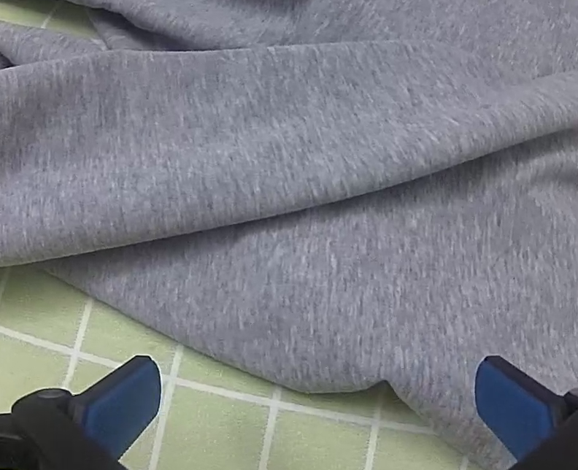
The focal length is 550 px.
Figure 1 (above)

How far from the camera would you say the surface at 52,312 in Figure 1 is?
19 cm, roughly.
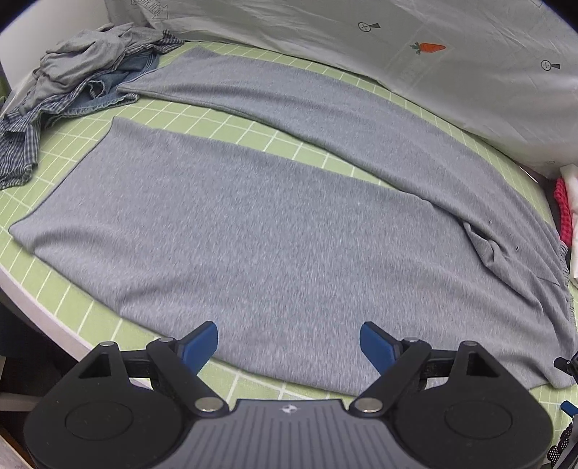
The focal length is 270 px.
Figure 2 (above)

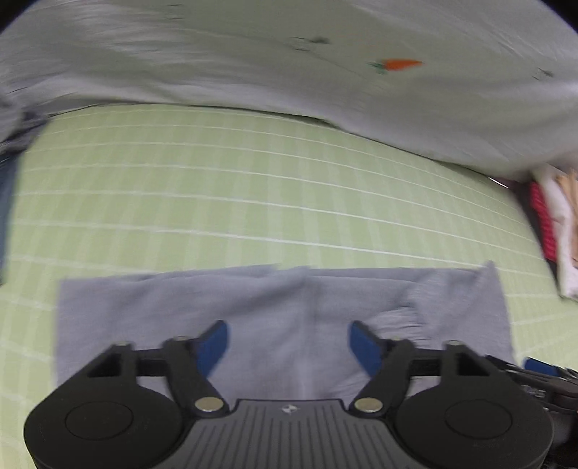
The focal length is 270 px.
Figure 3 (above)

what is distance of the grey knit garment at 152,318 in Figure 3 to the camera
Maybe 17 cm.
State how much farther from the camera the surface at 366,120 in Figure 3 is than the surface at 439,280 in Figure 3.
Around 13 cm, I think.
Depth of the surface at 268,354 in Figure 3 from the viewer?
Close to 19 cm.
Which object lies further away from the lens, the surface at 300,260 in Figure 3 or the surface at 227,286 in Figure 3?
The surface at 300,260 in Figure 3, it's more distant.
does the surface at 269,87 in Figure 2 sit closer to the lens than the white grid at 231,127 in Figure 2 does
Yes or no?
No
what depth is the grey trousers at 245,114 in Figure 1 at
It's roughly 20 cm from the lens.
